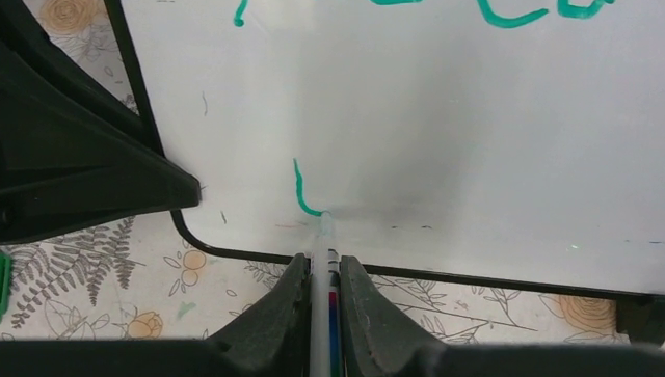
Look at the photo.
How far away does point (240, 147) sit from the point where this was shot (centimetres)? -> About 19.1 centimeters
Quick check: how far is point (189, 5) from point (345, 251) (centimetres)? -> About 12.5 centimeters
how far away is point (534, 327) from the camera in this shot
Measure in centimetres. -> About 22.9 centimeters
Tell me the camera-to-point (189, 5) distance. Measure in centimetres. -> About 15.6 centimeters
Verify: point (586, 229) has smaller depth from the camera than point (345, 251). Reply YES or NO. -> YES
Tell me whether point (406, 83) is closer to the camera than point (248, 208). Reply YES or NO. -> YES
